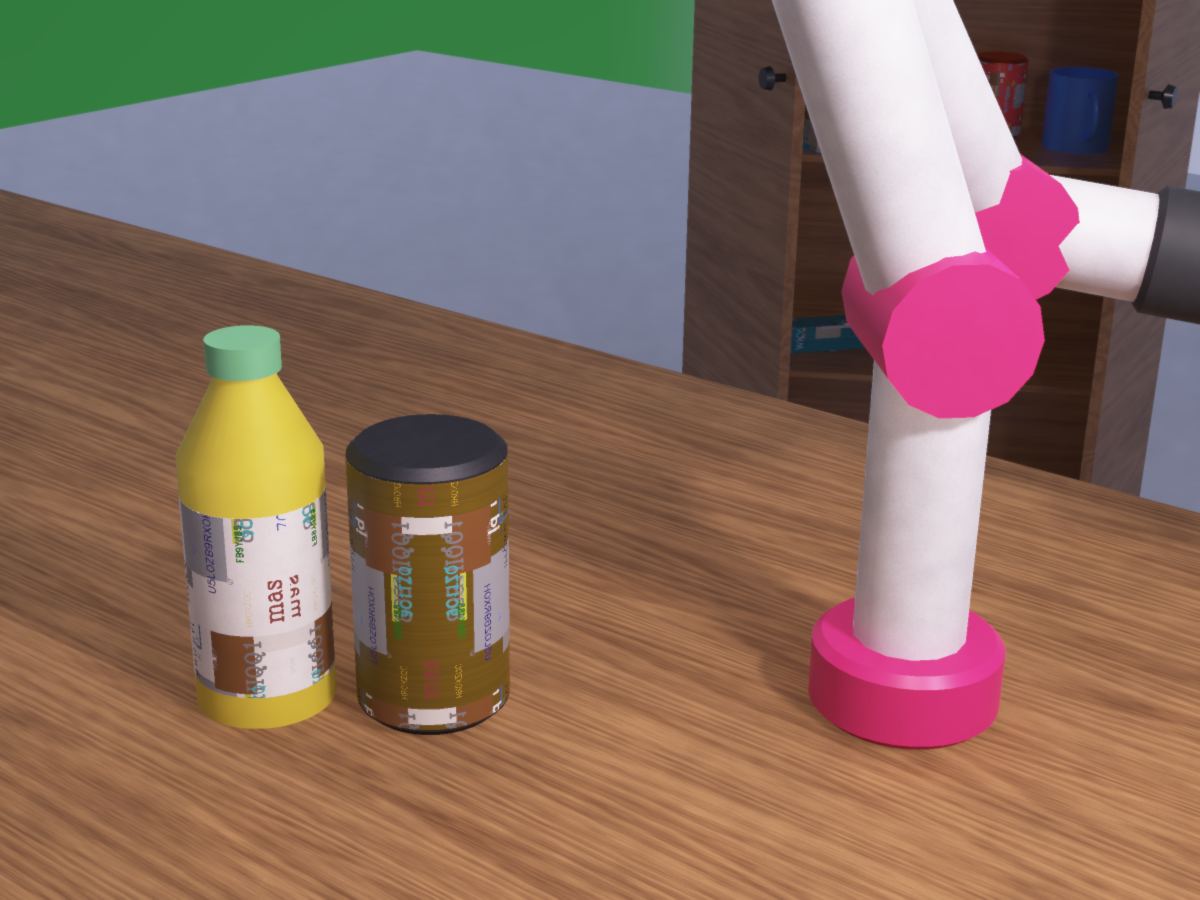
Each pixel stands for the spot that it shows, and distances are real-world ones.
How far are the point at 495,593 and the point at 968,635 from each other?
20.3 cm

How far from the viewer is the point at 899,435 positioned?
681 millimetres

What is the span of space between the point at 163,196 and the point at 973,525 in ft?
13.258

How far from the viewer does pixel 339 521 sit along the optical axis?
91.3 centimetres

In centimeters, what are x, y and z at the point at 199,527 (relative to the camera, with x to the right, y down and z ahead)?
(-16.2, 3.1, 69.3)

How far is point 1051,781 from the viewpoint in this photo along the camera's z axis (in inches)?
27.38

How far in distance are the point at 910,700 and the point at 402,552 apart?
215 mm

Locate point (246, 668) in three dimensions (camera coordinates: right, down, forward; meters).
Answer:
(-0.147, 0.091, 0.712)

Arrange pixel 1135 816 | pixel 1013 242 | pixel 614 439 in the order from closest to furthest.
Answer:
pixel 1135 816 → pixel 1013 242 → pixel 614 439

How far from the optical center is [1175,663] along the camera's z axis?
78.5cm

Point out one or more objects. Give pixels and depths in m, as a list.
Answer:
- can (429, 572): 0.687 m

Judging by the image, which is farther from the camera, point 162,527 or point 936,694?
point 162,527

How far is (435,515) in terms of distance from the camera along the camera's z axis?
678mm

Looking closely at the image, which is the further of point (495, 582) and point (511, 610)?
point (511, 610)

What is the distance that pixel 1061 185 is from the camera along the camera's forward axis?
738 mm

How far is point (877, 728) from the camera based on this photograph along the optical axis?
711 millimetres

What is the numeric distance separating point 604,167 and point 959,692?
4.220 metres

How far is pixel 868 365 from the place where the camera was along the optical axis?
242.9 cm
